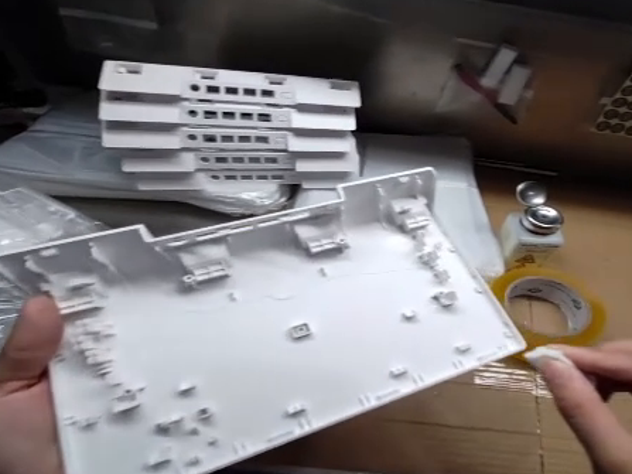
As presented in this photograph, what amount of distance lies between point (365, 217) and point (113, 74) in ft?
1.008

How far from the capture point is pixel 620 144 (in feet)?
1.735

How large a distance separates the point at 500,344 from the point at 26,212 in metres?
0.374

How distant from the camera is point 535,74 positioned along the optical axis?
0.490 meters

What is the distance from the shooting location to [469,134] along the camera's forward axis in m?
0.579

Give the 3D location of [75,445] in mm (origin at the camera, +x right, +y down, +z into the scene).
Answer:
(-103, 124, 237)

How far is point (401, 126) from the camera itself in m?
0.603

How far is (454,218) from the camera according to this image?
479 millimetres

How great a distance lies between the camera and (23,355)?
244 millimetres

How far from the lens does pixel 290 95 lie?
44.6cm

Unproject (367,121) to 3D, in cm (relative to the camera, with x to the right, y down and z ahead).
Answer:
(7.5, -21.8, 62.2)

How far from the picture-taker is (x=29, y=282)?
259 millimetres

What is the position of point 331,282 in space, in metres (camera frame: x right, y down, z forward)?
(0.011, 0.036, 0.272)

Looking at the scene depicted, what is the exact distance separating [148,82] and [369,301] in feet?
1.117

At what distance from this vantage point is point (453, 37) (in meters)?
0.501
